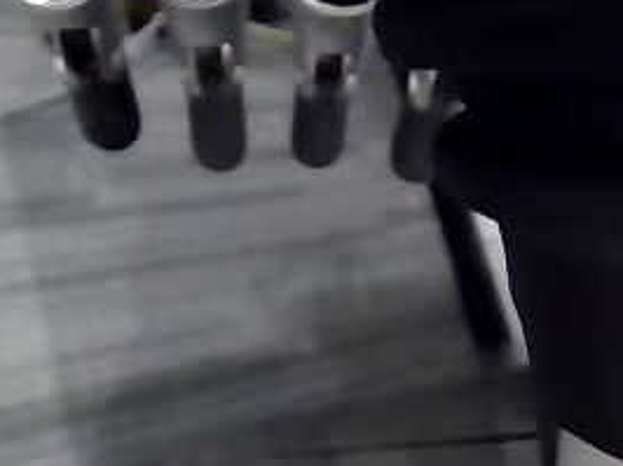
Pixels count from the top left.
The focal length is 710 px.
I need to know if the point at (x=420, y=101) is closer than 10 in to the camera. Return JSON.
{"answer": true}
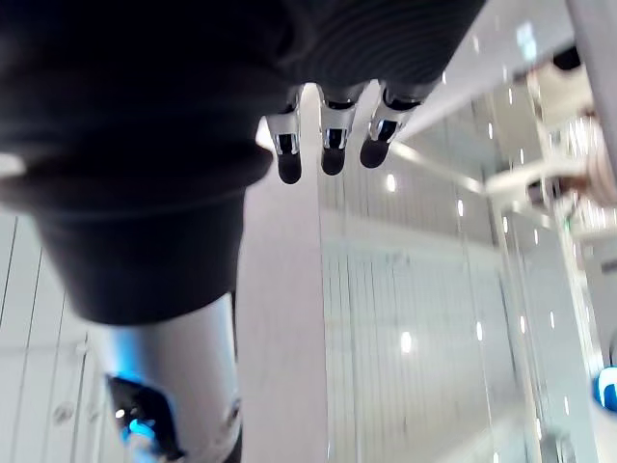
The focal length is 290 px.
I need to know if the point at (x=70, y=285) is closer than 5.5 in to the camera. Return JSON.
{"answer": true}
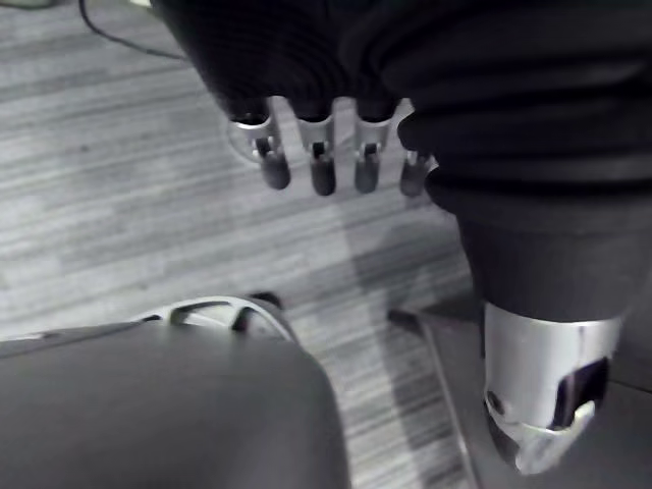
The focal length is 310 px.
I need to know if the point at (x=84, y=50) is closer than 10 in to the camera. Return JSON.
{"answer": false}
